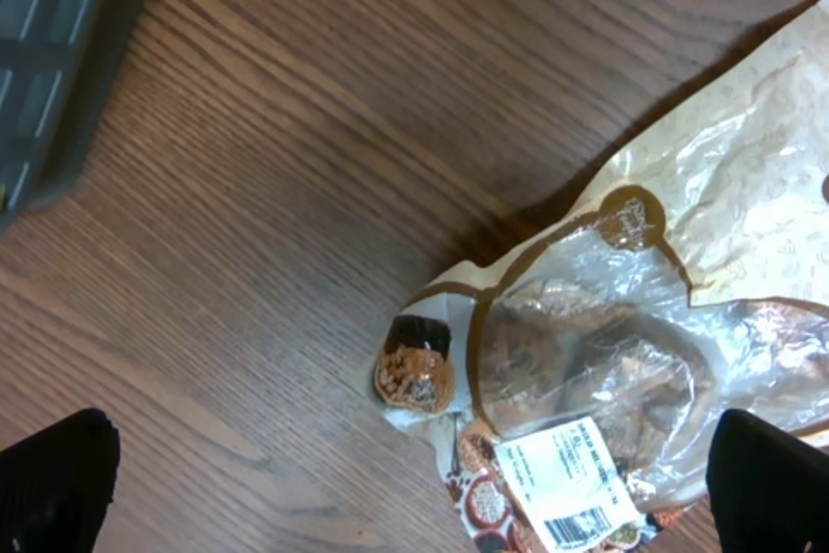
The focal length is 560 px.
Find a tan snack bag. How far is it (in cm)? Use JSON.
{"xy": [732, 285], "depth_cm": 18.5}
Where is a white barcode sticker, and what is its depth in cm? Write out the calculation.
Location: (563, 481)
Endpoints: (525, 506), (611, 464)
Size in pixels = √((611 - 525)² + (506 - 464)²) = 96 px
True size ≈ 3.7 cm
Distance from the camera = focal length × true size / size in pixels = 560 × 3.7 / 96 = 21.6 cm
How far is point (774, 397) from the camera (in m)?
0.192
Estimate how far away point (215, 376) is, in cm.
26.4
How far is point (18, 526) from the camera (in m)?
0.070
